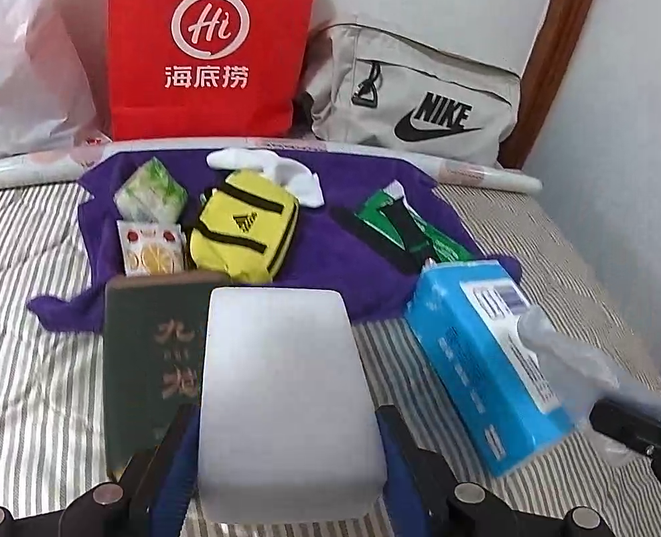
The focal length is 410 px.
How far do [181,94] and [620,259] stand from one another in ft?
2.338

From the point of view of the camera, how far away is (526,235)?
0.524 meters

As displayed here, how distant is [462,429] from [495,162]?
47.2cm

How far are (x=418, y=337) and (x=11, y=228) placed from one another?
38.5cm

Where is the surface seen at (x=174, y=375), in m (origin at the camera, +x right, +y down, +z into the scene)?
(-0.075, 0.051, 0.183)

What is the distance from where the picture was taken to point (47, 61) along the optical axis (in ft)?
1.007

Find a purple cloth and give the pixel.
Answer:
(340,262)

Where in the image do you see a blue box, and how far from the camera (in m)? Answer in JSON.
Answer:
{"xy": [487, 360], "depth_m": 0.251}

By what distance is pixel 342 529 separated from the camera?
202mm

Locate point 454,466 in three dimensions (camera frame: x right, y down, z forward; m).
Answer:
(0.087, 0.131, 0.247)

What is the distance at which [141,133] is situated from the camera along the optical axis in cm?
44.4

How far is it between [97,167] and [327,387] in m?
0.355

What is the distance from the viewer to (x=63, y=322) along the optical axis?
232mm

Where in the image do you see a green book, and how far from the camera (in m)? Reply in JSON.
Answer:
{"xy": [151, 373], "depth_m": 0.180}

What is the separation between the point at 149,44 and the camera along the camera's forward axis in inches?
14.70

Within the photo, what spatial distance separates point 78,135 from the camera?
0.388m

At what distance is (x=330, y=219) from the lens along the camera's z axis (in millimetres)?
412

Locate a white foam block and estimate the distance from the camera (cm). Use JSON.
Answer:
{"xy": [286, 393], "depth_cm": 11.0}

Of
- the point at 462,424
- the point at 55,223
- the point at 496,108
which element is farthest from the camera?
the point at 496,108

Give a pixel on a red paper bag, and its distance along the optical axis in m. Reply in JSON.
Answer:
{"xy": [213, 39], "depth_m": 0.395}

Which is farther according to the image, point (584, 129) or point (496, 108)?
point (584, 129)

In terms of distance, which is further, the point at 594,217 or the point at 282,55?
the point at 594,217
